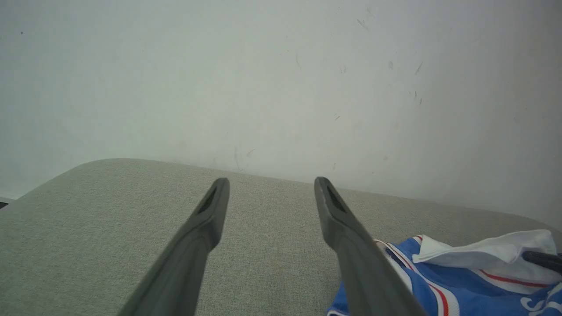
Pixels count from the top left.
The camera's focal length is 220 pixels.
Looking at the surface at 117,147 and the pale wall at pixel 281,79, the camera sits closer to the pale wall at pixel 281,79.
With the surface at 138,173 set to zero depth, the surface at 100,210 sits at -11 cm.
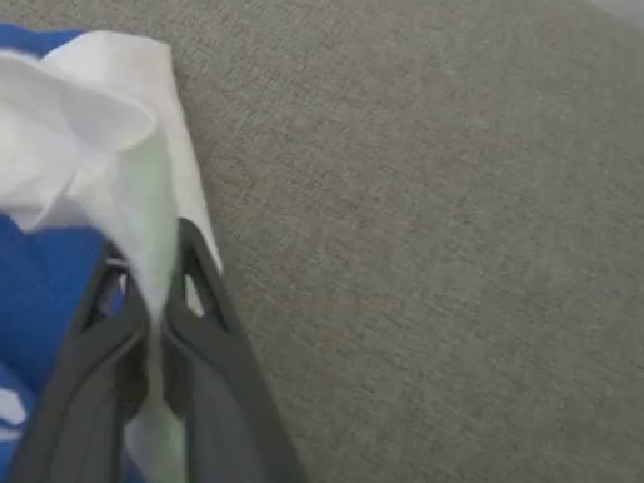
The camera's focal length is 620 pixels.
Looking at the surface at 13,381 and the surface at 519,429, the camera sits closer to the surface at 13,381.
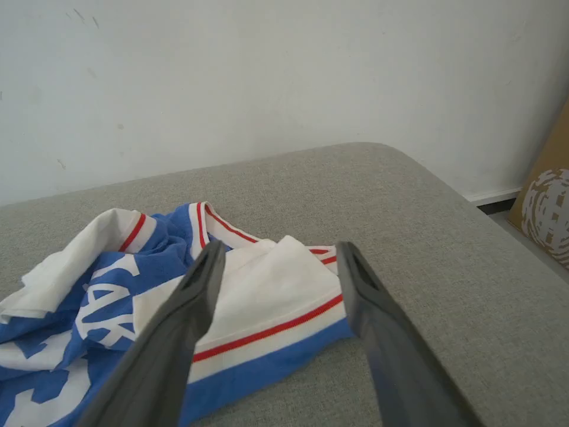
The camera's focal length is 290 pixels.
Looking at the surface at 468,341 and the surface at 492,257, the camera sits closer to the surface at 468,341.
